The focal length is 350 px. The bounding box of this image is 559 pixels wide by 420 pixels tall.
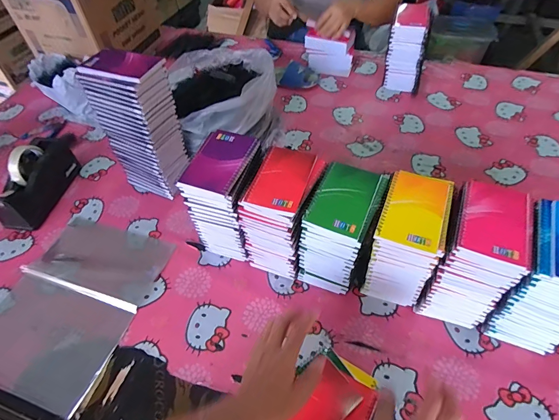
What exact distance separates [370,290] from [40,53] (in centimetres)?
122.4

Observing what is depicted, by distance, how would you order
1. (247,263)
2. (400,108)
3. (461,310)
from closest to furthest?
(461,310) → (247,263) → (400,108)

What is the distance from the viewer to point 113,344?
617 mm

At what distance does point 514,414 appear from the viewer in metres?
0.51

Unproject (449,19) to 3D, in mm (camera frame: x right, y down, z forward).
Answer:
(1112, -1247, 2295)

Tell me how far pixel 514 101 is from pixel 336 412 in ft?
3.24

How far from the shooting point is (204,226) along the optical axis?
633 mm

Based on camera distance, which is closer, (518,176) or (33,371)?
(33,371)

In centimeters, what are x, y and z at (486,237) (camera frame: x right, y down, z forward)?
(27.6, 3.7, 46.8)

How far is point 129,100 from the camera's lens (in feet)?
2.06

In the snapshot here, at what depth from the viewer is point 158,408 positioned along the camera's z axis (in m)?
0.54

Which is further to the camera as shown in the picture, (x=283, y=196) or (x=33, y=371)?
(x=33, y=371)

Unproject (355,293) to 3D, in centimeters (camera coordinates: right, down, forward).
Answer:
(13.9, 15.4, 64.4)

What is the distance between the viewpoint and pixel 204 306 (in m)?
0.64

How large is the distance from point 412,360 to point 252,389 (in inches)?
11.23

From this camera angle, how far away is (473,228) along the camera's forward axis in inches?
18.86

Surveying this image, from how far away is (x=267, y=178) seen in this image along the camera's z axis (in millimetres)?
552

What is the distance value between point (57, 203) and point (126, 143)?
25.2cm

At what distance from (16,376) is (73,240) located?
27.5cm

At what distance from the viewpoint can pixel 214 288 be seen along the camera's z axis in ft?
2.19

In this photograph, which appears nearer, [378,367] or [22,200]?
[378,367]

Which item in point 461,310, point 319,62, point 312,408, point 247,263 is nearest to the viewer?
point 312,408

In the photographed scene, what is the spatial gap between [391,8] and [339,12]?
0.732ft
